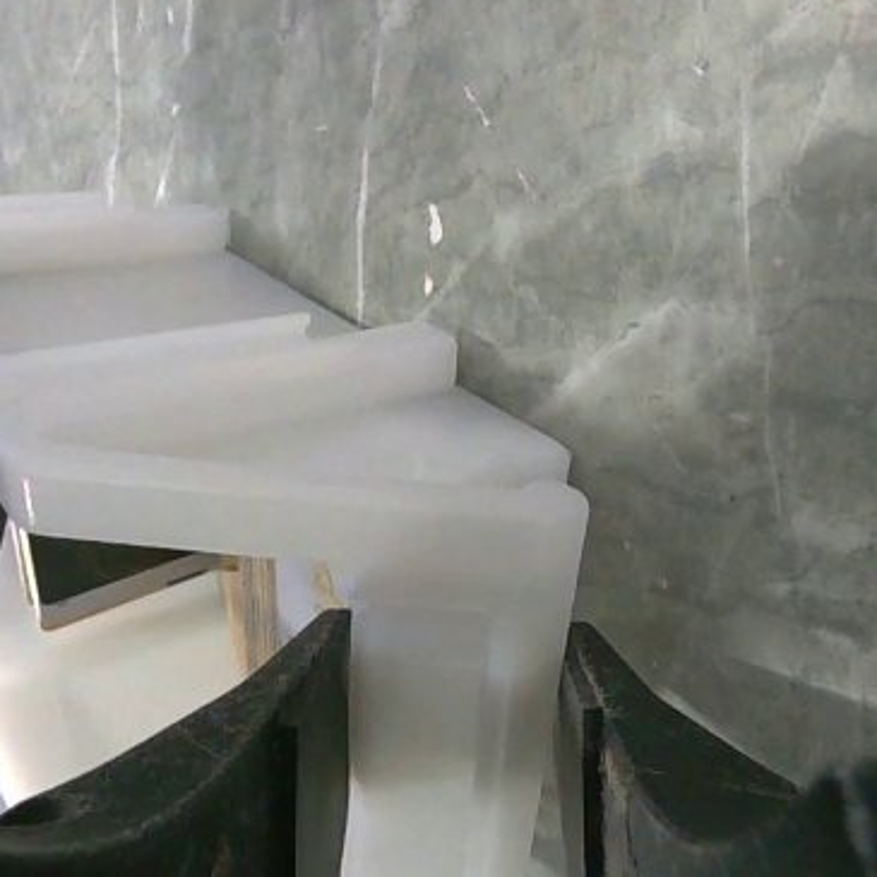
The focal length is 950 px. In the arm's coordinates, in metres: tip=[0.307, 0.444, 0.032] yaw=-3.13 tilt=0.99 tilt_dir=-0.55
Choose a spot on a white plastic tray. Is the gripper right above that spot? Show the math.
White plastic tray: pixel (147, 392)
Spot straight below the gripper: (575, 593)
Error right in the picture ~ -0.030 m
Error up in the picture ~ 0.039 m
Picture right, in the arm's axes = (cos(yaw), sin(yaw)) = (cos(-3.13), sin(-3.13)) = (-1.000, -0.012)
Picture up, in the arm's axes = (-sin(yaw), cos(yaw)) = (0.012, -1.000)
Move = error right * picture right + error up * picture up = -0.030 * (-1.000, -0.012) + 0.039 * (0.012, -1.000) = (0.030, -0.039) m
Goal = tip + move = (0.307, 0.444) + (0.030, -0.039) = (0.337, 0.405) m
Length of the move = sqrt(0.030**2 + (-0.039)**2) = 0.049 m
Lined up (within 0.02 m)? 0.049 >= 0.02, so no
